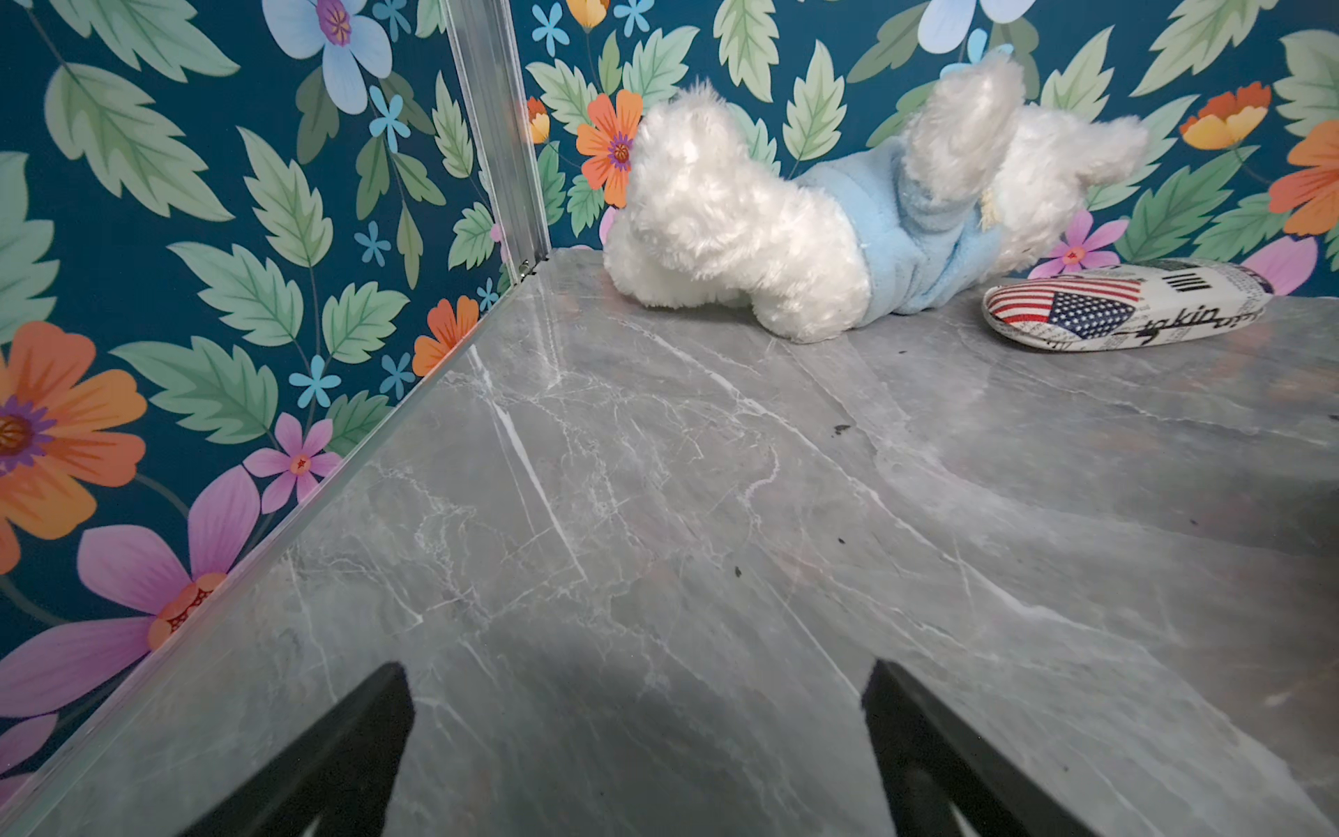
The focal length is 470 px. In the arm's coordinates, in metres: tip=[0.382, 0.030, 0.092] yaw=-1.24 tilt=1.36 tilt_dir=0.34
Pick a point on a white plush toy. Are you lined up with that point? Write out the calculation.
White plush toy: at (858, 242)
Spot straight below the gripper: (662, 807)
Gap right in the image: about 0.125 m
Gap up in the image: about 0.236 m
Image right, in the arm's axes = (cos(yaw), sin(yaw)) = (cos(-1.24), sin(-1.24)) = (0.325, -0.946)
Image up, in the arm's axes = (-sin(yaw), cos(yaw)) = (0.946, 0.325)
Move = gap right * image right + gap up * image up = 0.125 * (0.325, -0.946) + 0.236 * (0.946, 0.325) = (0.264, -0.042) m
Goal = tip + move = (0.382, 0.030) + (0.264, -0.042) = (0.646, -0.012) m
Distance to move = sqrt(0.264^2 + (-0.042)^2) = 0.267 m
Lined up (within 0.02 m)? 0.267 >= 0.02, so no
